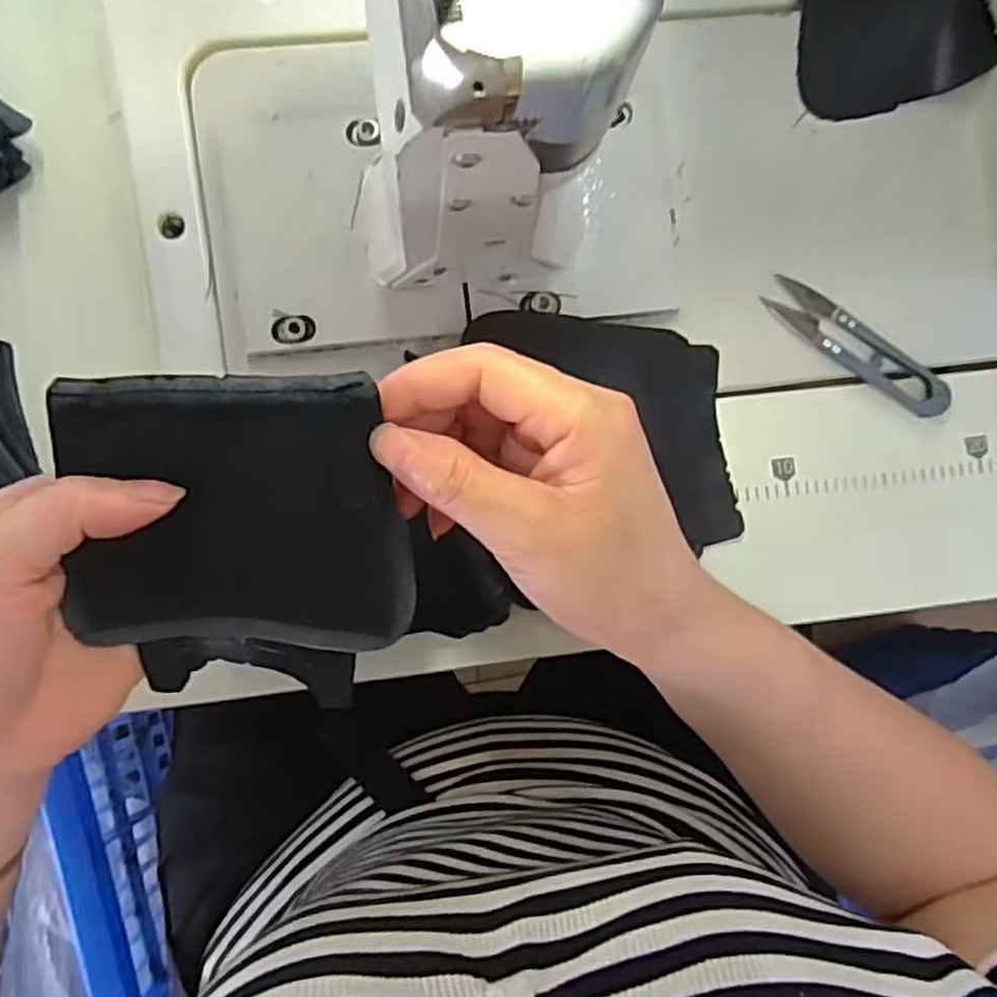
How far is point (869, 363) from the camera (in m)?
0.364
